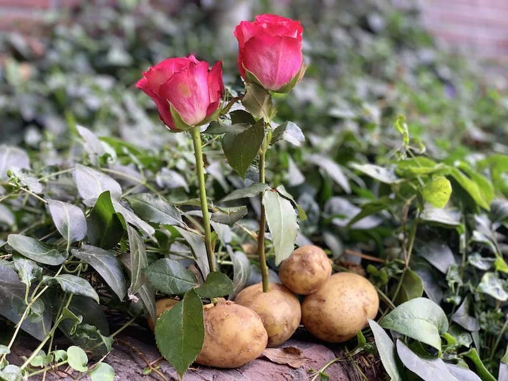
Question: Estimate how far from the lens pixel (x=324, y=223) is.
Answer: 73.9 centimetres.

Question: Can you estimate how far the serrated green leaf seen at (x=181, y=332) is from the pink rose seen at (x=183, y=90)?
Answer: 15.1 centimetres.

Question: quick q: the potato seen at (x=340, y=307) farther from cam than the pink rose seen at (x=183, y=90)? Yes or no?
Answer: Yes.

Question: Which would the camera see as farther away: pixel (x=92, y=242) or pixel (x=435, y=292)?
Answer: Pixel (x=435, y=292).

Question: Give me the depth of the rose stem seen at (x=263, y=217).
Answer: 54.2 centimetres.

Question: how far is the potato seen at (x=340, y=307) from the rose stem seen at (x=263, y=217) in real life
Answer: 8.7 centimetres.

